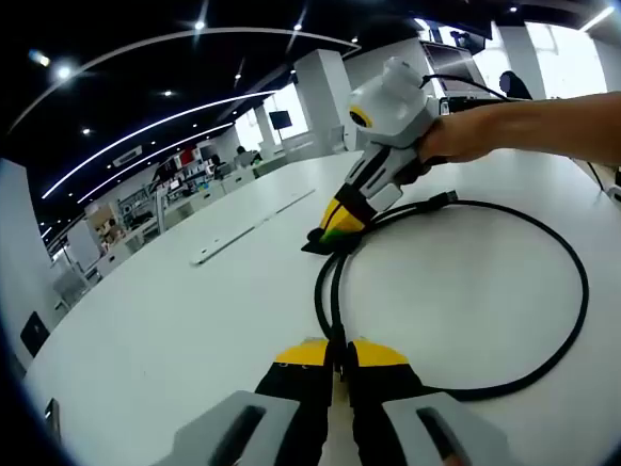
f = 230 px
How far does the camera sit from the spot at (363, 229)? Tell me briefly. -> The spot at (363, 229) appears at a camera distance of 244 millimetres.
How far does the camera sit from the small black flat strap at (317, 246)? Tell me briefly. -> The small black flat strap at (317, 246) appears at a camera distance of 251 millimetres.
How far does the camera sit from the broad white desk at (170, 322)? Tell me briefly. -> The broad white desk at (170, 322) appears at a camera distance of 211 millimetres.
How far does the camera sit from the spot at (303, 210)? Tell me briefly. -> The spot at (303, 210) appears at a camera distance of 393 millimetres.
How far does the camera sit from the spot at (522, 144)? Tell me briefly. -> The spot at (522, 144) appears at a camera distance of 134 millimetres.
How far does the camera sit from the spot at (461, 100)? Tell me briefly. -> The spot at (461, 100) appears at a camera distance of 497 millimetres.
